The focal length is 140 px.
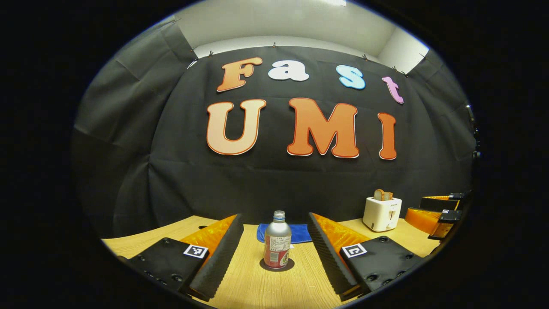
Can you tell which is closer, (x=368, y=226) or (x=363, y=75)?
(x=368, y=226)

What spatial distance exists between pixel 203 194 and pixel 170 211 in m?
0.311

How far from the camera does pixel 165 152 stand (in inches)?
23.98

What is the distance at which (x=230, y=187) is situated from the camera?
59.5cm

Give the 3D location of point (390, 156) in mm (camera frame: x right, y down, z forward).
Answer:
(607, 1, 522)

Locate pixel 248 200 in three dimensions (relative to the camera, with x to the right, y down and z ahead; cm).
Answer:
(-11.2, 22.8, 59.2)

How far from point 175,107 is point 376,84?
4.226ft

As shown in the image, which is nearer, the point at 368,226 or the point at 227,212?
the point at 368,226

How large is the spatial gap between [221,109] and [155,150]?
513 mm

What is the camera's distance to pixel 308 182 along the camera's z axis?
23.20 inches

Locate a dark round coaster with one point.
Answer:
[278, 270]

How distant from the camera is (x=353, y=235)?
0.245 ft

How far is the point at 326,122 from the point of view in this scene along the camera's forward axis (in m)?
0.578

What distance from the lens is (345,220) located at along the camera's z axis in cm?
56.2

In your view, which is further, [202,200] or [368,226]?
[202,200]

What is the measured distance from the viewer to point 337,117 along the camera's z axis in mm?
578

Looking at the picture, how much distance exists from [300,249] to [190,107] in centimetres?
91.7

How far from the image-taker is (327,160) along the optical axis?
0.582 m
